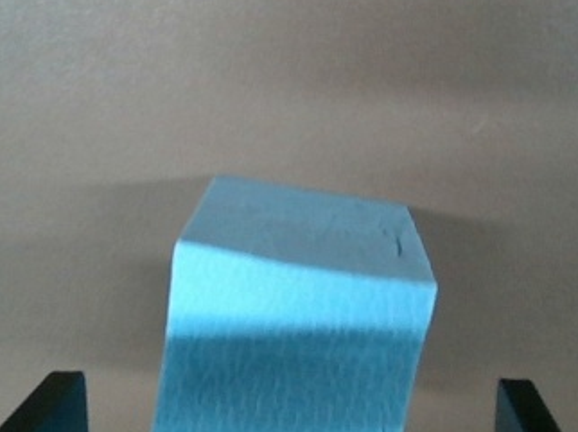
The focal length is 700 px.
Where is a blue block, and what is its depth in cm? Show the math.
Location: (297, 337)
Opposite edges: (166, 322), (420, 361)
Apparent size = √((420 - 166)² + (361 - 322)²) = 257 px
Actual size ≈ 5.5 cm
Depth = focal length × actual size / apparent size = 700 × 5.5 / 257 = 15.0 cm
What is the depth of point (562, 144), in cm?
20.3
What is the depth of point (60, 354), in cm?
21.5
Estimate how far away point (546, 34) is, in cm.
19.7
